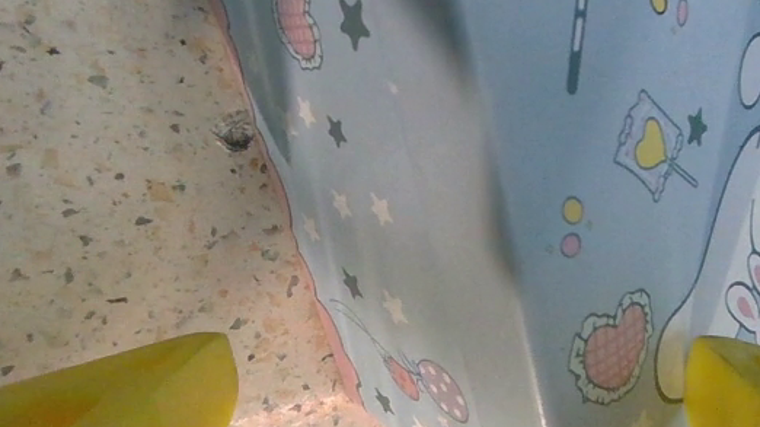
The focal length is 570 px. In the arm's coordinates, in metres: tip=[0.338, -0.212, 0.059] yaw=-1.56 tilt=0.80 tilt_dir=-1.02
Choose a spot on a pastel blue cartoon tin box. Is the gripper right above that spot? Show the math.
Pastel blue cartoon tin box: at (575, 63)
Going straight down, the gripper lands at: (456, 364)
Error right in the image: about -0.006 m (measured in the arm's xy plane; from this camera angle, the point appears right of the landing spot)
Error up in the image: about 0.047 m
Image right, in the arm's axes = (cos(yaw), sin(yaw)) = (cos(-1.56), sin(-1.56)) = (0.011, -1.000)
Image up, in the arm's axes = (-sin(yaw), cos(yaw)) = (1.000, 0.011)
Move = error right * image right + error up * image up = -0.006 * (0.011, -1.000) + 0.047 * (1.000, 0.011) = (0.047, 0.007) m
Target = tip + move = (0.338, -0.212) + (0.047, 0.007) = (0.385, -0.205) m
Distance to move = sqrt(0.047^2 + 0.007^2) = 0.048 m
Lined up (within 0.02 m)? 0.048 >= 0.02, so no
